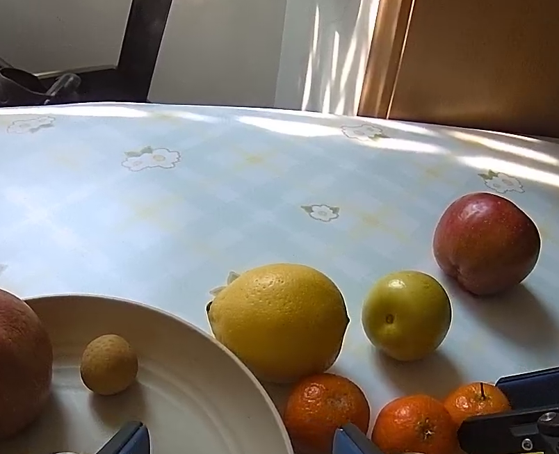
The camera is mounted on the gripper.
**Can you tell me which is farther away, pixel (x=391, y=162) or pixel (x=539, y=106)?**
pixel (x=539, y=106)

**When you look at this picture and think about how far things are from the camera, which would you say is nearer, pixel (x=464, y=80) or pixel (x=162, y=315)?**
pixel (x=162, y=315)

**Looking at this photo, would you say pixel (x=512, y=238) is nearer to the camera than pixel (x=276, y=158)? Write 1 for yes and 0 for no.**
1

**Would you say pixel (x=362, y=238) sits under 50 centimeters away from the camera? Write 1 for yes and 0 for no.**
1

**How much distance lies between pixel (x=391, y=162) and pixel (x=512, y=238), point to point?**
17.3 centimeters

